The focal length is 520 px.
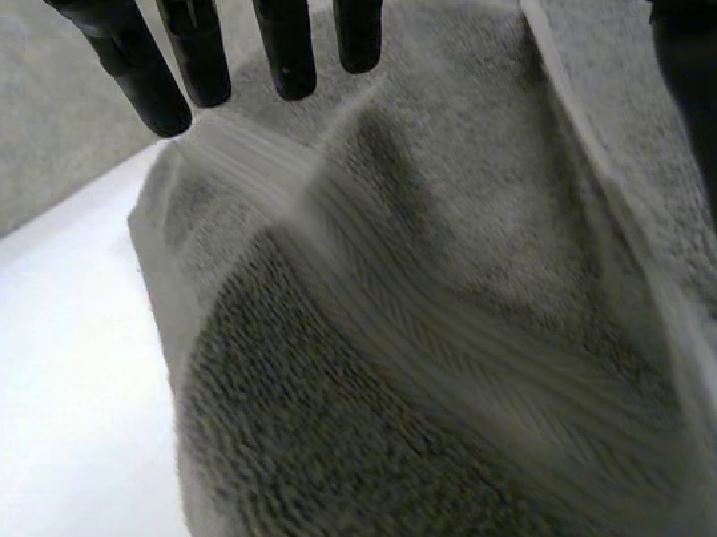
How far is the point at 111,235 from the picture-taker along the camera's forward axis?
52.0cm

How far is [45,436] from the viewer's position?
0.367 metres

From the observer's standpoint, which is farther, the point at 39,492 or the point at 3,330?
the point at 3,330

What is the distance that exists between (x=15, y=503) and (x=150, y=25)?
524 mm

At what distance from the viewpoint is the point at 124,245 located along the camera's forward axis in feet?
1.650

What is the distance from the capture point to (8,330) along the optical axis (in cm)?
46.4

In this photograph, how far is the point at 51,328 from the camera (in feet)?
1.471

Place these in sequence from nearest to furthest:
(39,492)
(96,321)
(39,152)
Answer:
1. (39,492)
2. (96,321)
3. (39,152)

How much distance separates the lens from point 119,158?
2.091 feet

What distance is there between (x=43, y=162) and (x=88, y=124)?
6.6 cm

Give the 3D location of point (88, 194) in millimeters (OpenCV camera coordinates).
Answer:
(-309, -85, 600)

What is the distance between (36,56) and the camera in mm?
567

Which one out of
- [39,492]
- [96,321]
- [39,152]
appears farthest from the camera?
[39,152]

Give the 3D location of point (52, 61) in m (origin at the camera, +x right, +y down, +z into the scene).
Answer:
(-0.339, -0.230, 0.576)

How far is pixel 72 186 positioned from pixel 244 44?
28.1 cm

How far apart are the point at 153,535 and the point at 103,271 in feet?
0.886

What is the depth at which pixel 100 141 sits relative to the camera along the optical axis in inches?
24.50

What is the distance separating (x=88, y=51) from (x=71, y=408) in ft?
1.384

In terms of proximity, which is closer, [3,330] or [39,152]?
[3,330]

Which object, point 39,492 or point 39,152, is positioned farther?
point 39,152

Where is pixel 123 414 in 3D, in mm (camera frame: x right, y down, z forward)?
(-160, 99, 360)

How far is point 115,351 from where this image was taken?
1.332ft

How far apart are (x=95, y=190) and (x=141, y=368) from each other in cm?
30.9
